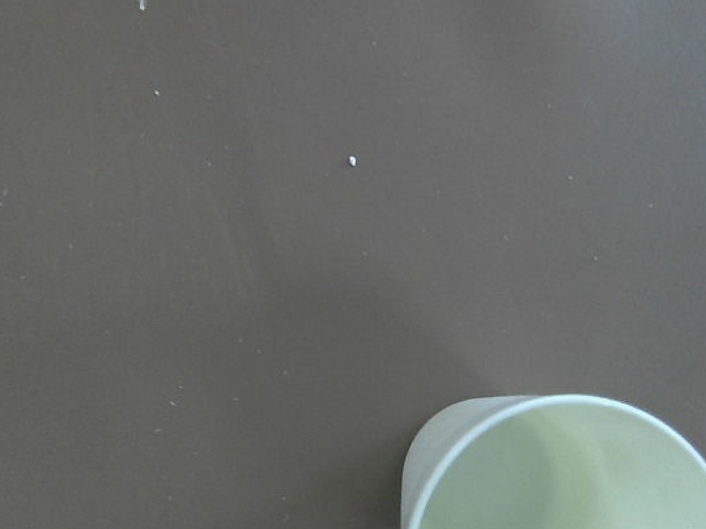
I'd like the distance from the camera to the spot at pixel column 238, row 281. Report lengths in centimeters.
22.0 centimeters.
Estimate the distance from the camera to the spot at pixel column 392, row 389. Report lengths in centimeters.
21.8 centimeters.
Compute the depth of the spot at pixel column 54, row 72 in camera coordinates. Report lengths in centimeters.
22.6 centimeters.
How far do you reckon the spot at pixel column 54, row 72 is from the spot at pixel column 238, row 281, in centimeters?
10.5 centimeters.
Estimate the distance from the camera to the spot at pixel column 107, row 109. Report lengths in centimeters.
22.5 centimeters.
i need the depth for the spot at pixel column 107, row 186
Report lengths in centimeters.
22.2 centimeters.
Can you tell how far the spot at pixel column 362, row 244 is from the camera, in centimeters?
22.4 centimeters.
